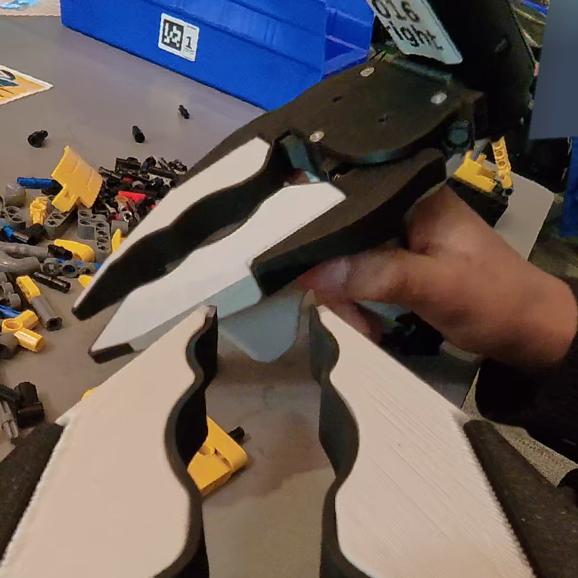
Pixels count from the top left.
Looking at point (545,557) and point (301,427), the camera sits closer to point (545,557).
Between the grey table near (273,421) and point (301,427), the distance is 1.2 cm.
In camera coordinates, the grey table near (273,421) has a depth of 21.6 cm.
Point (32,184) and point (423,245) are 21.6 cm apart.
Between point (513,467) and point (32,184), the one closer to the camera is point (513,467).
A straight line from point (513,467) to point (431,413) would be 1.7 cm long.
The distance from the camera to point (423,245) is 23.3 cm.
